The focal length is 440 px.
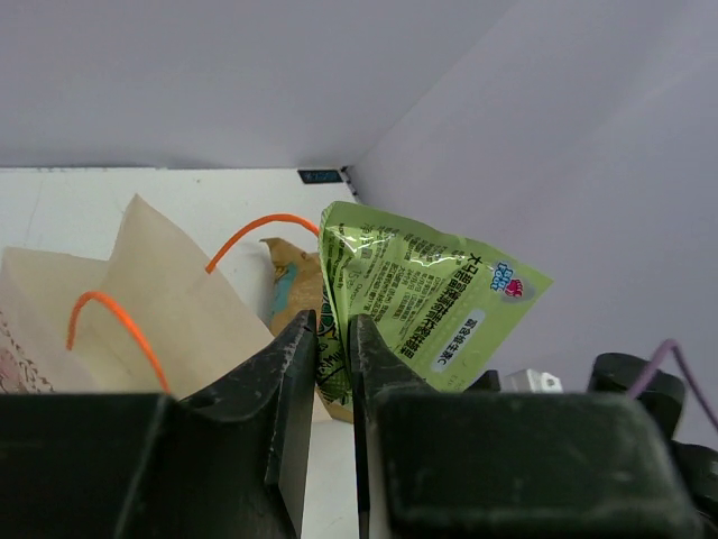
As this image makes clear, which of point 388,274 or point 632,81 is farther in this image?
point 632,81

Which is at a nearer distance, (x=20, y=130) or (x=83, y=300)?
(x=83, y=300)

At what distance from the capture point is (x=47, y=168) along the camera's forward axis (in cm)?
54.5

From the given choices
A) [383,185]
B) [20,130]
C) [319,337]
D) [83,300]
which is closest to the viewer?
[319,337]

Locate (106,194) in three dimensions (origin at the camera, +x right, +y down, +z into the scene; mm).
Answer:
(-322, -104, 575)

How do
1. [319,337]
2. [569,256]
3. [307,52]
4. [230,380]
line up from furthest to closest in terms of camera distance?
[569,256]
[307,52]
[319,337]
[230,380]

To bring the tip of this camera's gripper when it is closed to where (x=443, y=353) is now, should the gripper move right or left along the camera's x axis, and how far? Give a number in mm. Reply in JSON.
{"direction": "right", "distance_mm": 41}

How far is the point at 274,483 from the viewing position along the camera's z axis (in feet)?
0.23

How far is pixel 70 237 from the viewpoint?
524mm

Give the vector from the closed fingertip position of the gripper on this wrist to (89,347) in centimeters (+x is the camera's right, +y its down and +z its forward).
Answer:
(-14.5, 2.6, 10.1)

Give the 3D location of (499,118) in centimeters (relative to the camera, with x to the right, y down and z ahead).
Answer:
(24.6, -25.6, 72.5)

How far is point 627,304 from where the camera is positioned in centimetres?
65.5

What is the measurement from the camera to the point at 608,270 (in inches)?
26.11

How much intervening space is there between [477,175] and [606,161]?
201mm

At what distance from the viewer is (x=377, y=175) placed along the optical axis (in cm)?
90.7

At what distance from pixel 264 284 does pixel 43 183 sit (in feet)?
1.00

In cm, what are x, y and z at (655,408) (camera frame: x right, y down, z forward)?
(24.9, 11.0, 35.5)

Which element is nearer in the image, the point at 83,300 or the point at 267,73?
the point at 83,300

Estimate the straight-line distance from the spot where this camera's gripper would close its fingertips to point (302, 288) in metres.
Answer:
0.46

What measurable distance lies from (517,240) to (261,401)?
0.74 metres

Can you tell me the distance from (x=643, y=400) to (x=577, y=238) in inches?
14.96

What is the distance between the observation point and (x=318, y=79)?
63.3 centimetres

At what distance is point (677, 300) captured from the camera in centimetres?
61.3

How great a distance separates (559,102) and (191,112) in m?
0.54

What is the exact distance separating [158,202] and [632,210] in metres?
0.67

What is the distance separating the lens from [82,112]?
50.3 centimetres

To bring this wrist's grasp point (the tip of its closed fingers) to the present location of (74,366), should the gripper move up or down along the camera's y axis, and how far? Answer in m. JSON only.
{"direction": "down", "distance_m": 0.035}
